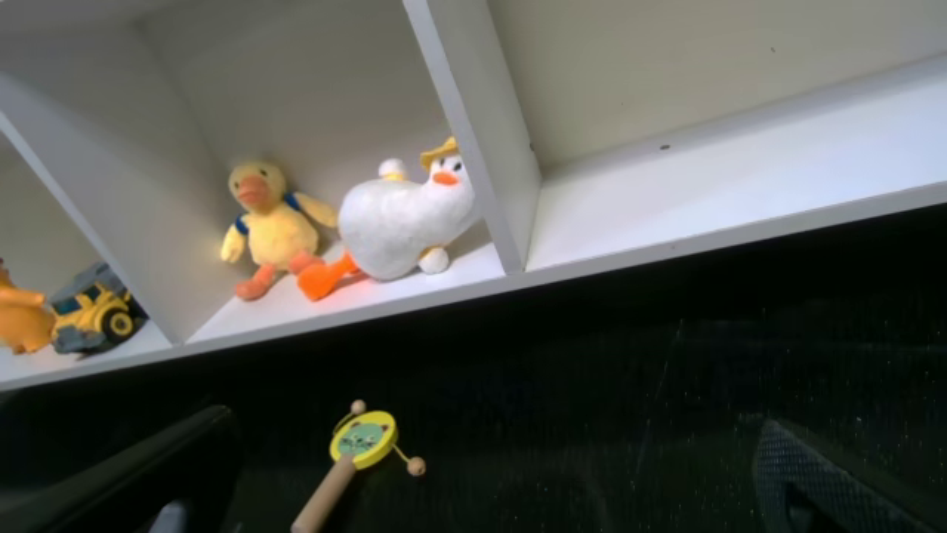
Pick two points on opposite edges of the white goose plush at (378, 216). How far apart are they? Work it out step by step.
Actual span ≈ 7.4 cm
Edge pixels: (367, 183), (399, 276)
Apparent span = sqrt((399 - 367)^2 + (276 - 183)^2) = 98 px
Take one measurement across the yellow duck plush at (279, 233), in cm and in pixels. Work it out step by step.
Actual span ≈ 8.7 cm
Edge pixels: (229, 228), (318, 237)
Apparent span = sqrt((318 - 229)^2 + (237 - 228)^2) = 89 px
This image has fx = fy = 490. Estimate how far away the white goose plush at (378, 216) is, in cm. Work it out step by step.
Depth = focal length * actual span / apparent span = 490 * 7.4 / 98 = 37.0 cm
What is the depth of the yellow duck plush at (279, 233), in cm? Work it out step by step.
Depth = focal length * actual span / apparent span = 490 * 8.7 / 89 = 47.9 cm
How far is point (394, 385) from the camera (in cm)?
41.4
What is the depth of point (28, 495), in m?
0.48
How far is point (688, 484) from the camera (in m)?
0.25
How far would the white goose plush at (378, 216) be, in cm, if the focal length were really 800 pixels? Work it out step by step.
Depth = focal length * actual span / apparent span = 800 * 7.4 / 98 = 60.4 cm
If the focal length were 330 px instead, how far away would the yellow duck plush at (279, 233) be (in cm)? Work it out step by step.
Depth = focal length * actual span / apparent span = 330 * 8.7 / 89 = 32.3 cm
